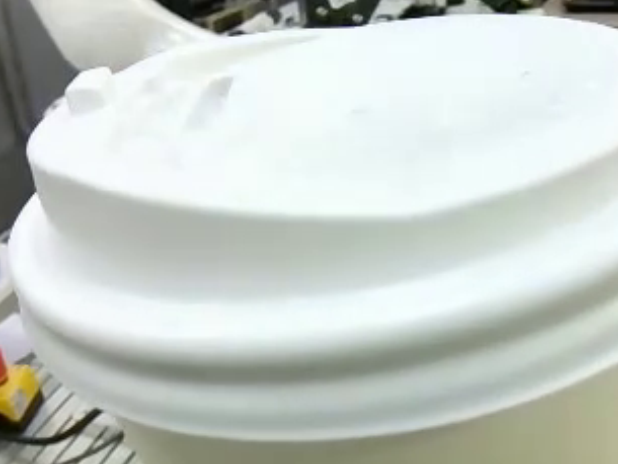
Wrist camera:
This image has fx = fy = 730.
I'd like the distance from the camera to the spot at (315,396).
63 mm
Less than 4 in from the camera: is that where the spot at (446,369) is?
yes
